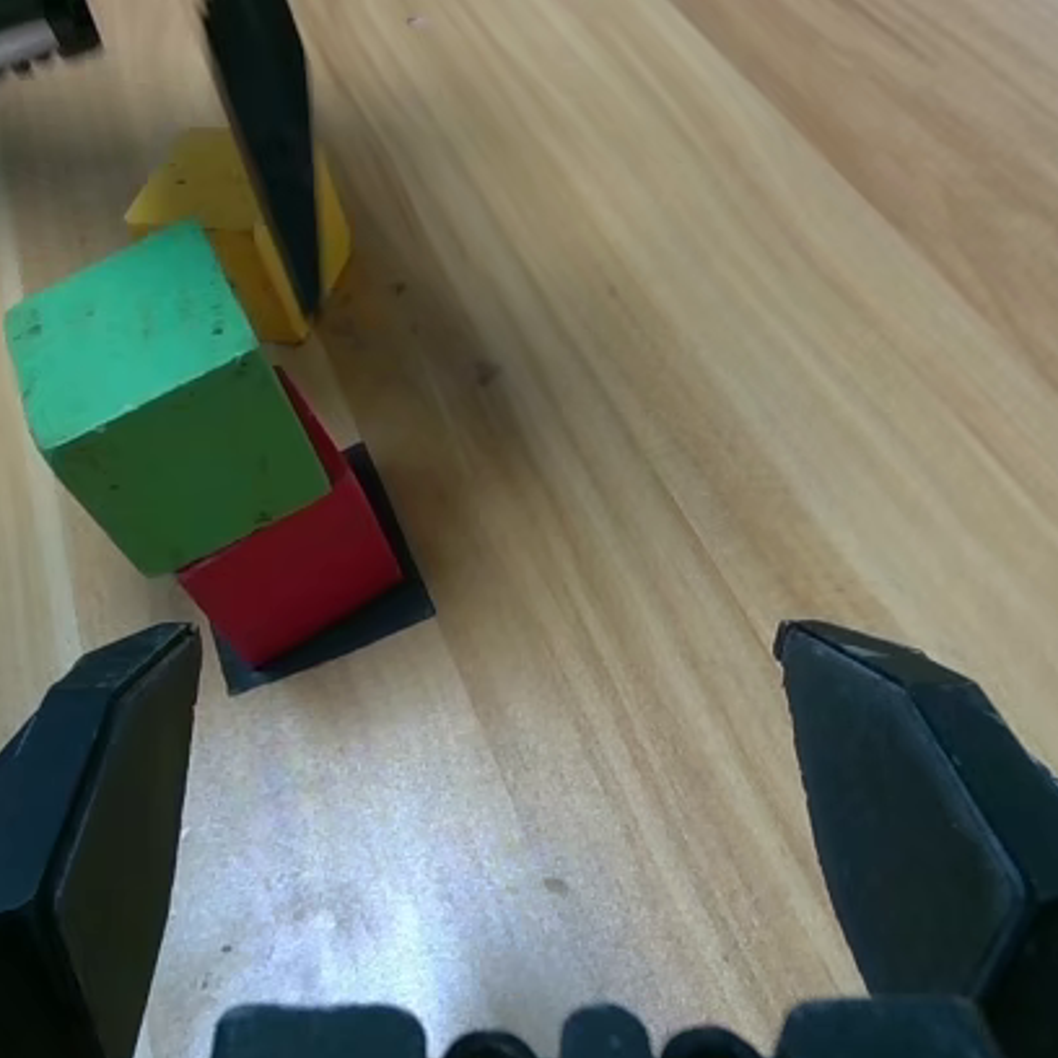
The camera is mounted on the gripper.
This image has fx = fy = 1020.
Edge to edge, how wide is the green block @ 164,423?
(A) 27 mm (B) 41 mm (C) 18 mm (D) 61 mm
(B) 41 mm
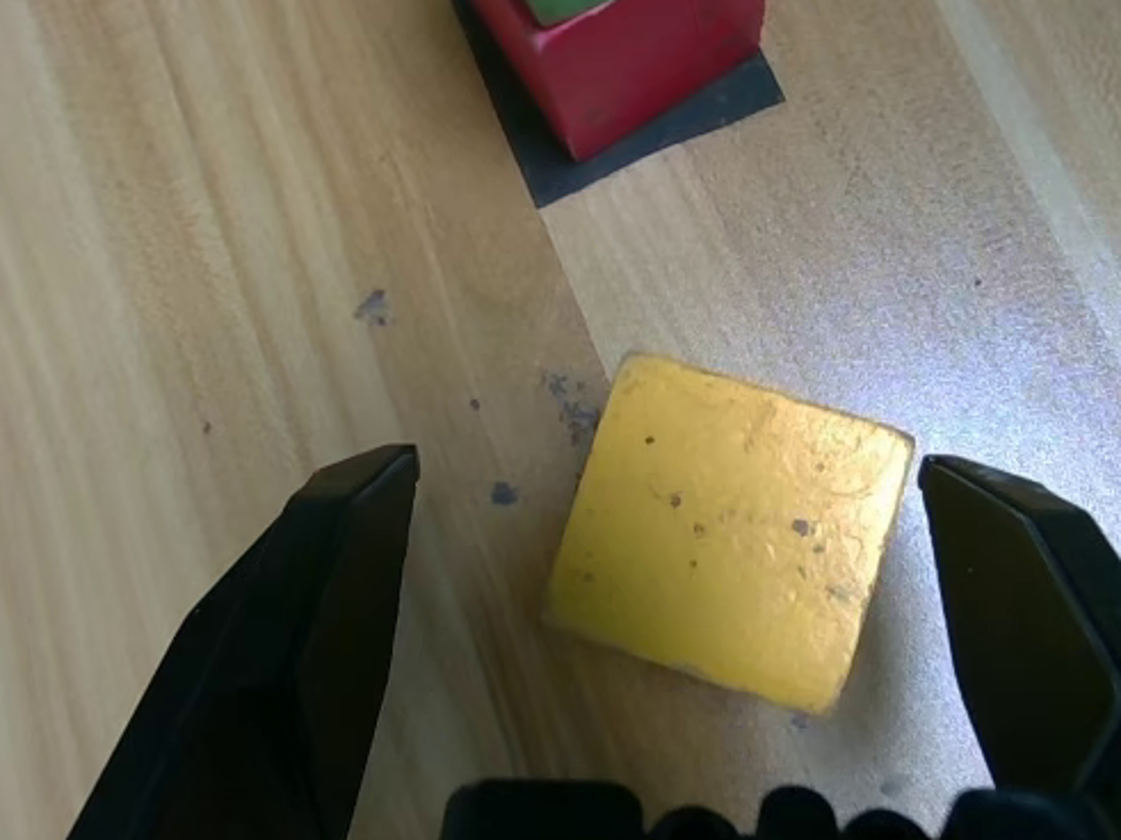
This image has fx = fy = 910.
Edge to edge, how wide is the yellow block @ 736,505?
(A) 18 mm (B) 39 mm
(B) 39 mm
